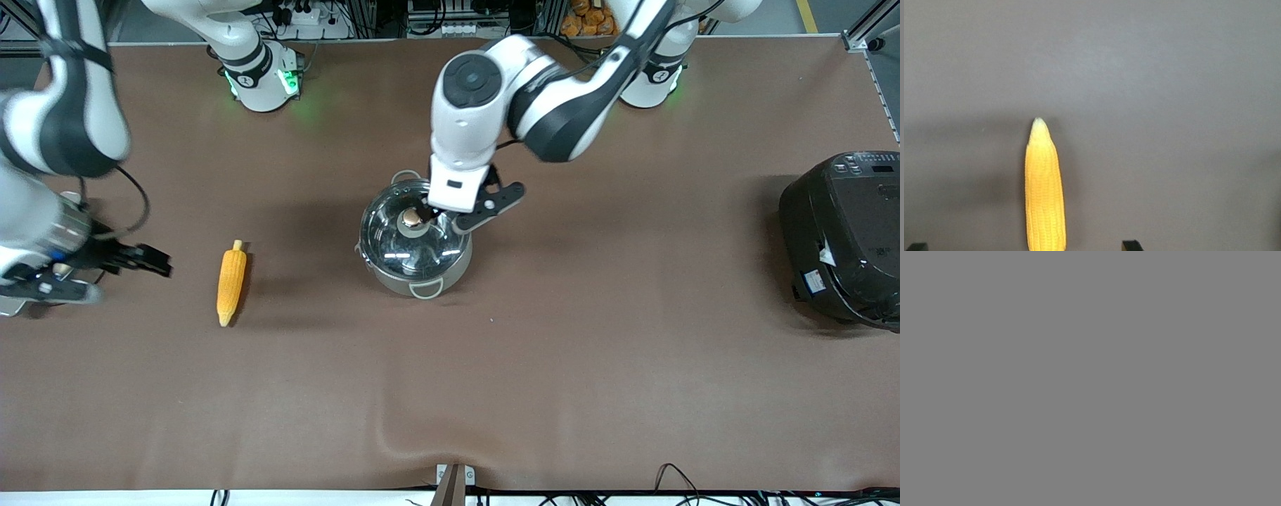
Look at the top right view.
Compute the distance along the gripper's forward axis from the finger tips to the cob at (1046, 203).
1: 33.3 cm
2: 22.2 cm
3: 14.8 cm
Answer: 2
The cob at (1046, 203) left of the gripper?
1: No
2: Yes
Answer: 1
